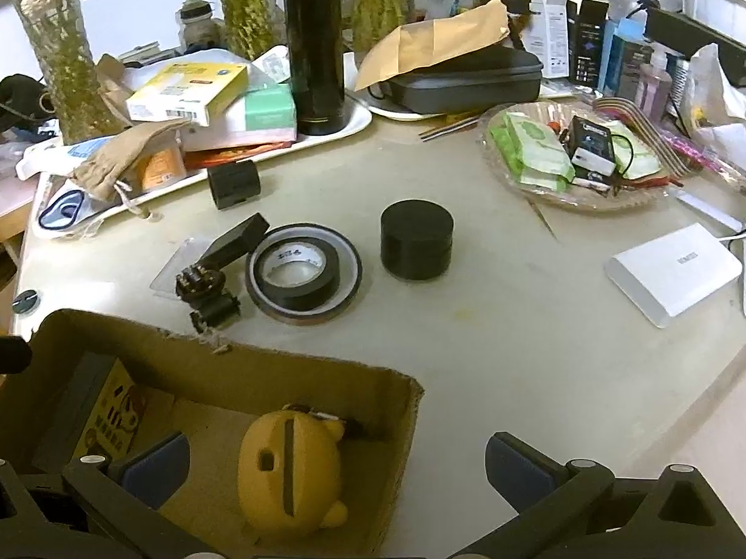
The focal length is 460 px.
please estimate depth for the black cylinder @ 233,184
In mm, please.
419
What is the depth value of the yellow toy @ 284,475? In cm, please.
21.5
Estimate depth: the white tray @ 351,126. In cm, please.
52.5
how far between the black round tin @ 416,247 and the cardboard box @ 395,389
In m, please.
0.147
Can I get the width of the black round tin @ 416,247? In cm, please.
5.6
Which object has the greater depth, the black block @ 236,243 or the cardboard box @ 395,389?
black block
